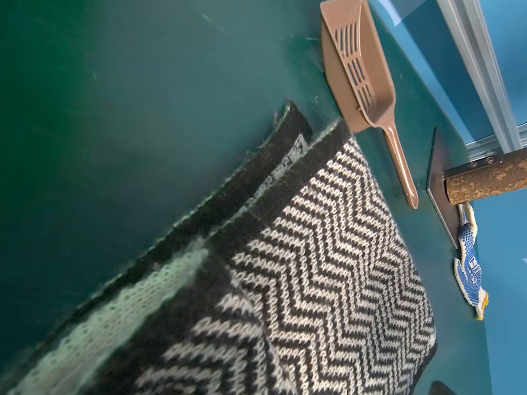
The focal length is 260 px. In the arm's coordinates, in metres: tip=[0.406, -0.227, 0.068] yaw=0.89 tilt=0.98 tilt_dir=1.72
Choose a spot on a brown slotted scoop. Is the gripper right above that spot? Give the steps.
Brown slotted scoop: pixel (340, 25)
Going straight down, the gripper lands at: (267, 366)
Offset right in the picture ≈ 0.071 m
Offset up in the picture ≈ 0.220 m
Picture right, in the arm's axes = (cos(yaw), sin(yaw)) = (cos(0.89), sin(0.89)) = (0.629, 0.777)
Picture up, in the arm's axes = (-sin(yaw), cos(yaw)) = (-0.777, 0.629)
Move = offset right · picture right + offset up · picture up = 0.071 · (0.629, 0.777) + 0.220 · (-0.777, 0.629) = (-0.126, 0.194) m
New position = tip + move = (0.406, -0.227) + (-0.126, 0.194) = (0.280, -0.033) m
Length of the move = √((-0.126)² + 0.194²) = 0.231 m
Lined up (within 0.02 m)? 0.231 ≥ 0.02, so no
